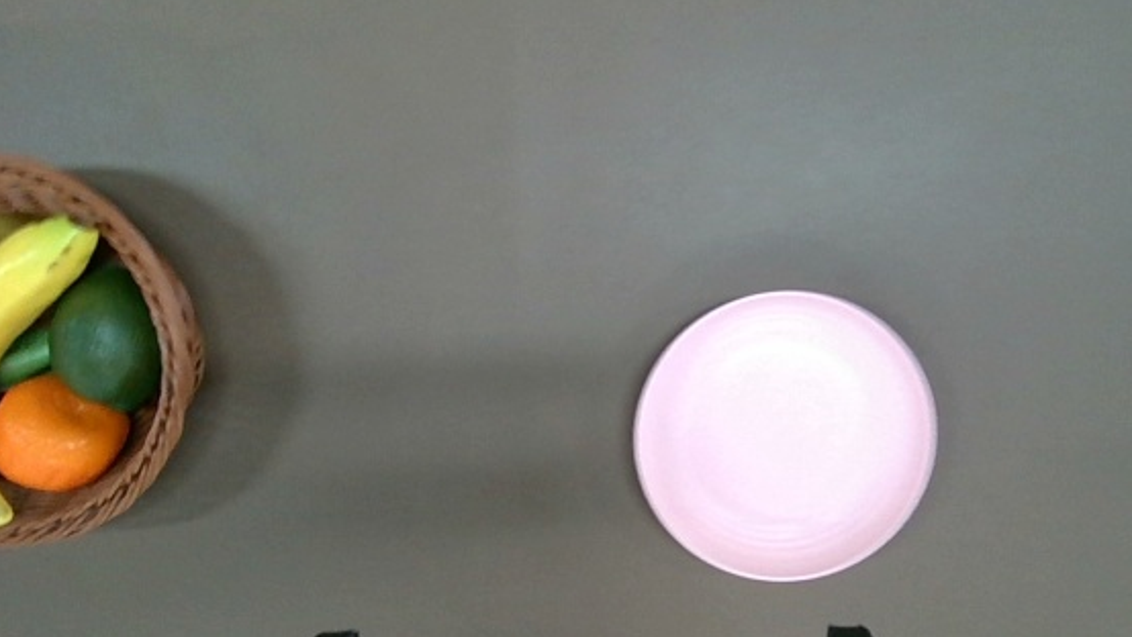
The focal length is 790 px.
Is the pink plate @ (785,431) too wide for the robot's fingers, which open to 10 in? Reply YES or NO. NO
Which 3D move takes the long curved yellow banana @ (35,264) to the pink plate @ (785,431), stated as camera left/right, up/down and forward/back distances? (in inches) 17.4 in to the right / 4.1 in down / 3.6 in forward
